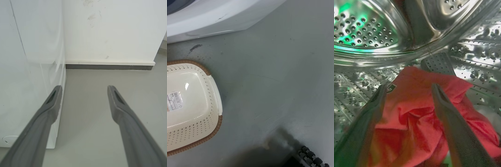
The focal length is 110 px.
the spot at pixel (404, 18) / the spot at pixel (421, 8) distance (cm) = 4.1
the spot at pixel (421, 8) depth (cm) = 23.3
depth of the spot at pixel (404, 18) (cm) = 24.8
